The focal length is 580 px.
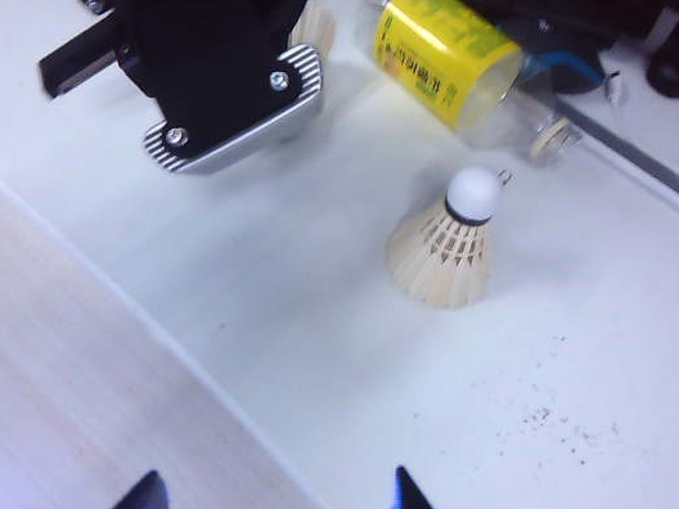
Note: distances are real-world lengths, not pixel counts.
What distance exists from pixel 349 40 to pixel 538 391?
286 mm

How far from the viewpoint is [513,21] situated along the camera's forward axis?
418 millimetres

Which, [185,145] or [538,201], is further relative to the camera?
[538,201]

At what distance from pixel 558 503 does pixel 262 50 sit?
24.9 cm

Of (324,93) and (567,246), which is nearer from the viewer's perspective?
(567,246)

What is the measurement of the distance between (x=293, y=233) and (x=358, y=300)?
0.186 feet

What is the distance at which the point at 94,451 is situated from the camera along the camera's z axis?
1.073ft

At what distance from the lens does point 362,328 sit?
322 mm

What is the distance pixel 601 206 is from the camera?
390mm

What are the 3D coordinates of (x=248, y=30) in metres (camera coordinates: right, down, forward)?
(-0.035, -0.086, 0.223)

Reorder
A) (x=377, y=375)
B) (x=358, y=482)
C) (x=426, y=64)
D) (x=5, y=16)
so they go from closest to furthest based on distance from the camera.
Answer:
(x=358, y=482), (x=377, y=375), (x=426, y=64), (x=5, y=16)

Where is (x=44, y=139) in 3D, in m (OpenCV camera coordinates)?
(-0.181, -0.070, 0.359)

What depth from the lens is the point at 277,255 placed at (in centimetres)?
33.9

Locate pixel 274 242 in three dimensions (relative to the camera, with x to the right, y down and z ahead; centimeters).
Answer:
(-3.8, -0.7, 34.3)

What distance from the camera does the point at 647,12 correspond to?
45.2cm

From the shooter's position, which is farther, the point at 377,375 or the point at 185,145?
the point at 377,375

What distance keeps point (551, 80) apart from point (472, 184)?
0.167 meters

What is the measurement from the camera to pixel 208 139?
0.737 feet

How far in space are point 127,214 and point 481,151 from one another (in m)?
0.234

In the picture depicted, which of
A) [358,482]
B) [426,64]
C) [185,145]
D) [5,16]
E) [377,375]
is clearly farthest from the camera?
[5,16]

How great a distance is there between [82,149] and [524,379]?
292mm

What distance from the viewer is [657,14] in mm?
436

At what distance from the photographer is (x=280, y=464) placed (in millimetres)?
284
